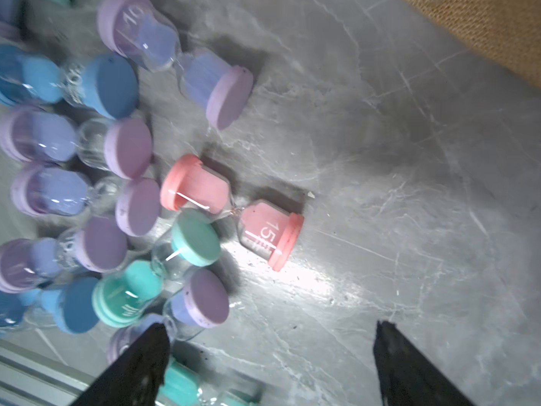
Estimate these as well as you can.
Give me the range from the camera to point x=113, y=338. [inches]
8.4
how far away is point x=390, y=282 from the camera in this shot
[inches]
8.4
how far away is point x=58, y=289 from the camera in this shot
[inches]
8.7
